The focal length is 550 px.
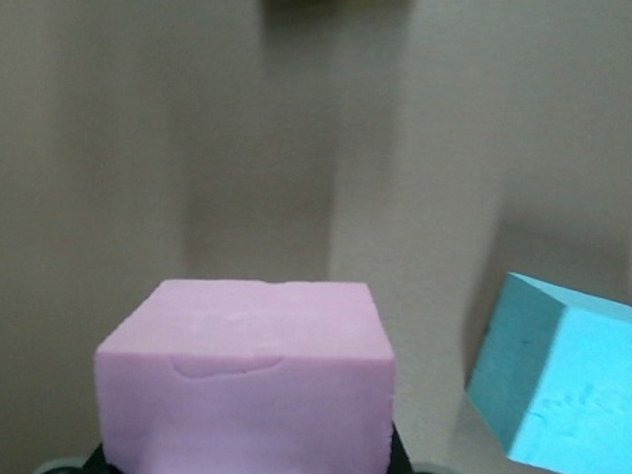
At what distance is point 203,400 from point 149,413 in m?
0.01

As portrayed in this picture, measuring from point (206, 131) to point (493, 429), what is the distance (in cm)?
17.3

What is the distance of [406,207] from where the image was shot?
0.25 m

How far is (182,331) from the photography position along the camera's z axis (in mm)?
123

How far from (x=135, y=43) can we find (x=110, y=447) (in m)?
0.18

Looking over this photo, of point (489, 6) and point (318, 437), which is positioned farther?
point (489, 6)

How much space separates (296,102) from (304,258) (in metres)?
0.07

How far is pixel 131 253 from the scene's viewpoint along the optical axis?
0.25 meters

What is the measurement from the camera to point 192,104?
240 mm

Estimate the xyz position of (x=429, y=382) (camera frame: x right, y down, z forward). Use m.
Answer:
(0.053, 0.069, 0.261)

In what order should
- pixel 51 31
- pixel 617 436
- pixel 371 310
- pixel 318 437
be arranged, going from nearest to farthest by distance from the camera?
pixel 318 437 → pixel 371 310 → pixel 617 436 → pixel 51 31

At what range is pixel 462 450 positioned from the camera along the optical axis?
0.874 ft

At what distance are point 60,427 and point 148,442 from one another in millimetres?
179

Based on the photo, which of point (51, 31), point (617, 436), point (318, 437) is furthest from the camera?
point (51, 31)

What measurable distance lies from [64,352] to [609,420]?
0.23 m

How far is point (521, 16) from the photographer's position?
237 millimetres

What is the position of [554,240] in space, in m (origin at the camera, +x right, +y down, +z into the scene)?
(0.107, 0.002, 0.251)

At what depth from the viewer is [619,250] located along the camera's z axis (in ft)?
0.83

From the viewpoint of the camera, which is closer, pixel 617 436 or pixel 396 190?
pixel 617 436

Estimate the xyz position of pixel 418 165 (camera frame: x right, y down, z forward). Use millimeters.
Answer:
(45, -32, 245)

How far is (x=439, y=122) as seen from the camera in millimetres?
243

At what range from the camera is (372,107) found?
0.24 m

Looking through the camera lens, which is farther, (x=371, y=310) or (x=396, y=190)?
(x=396, y=190)
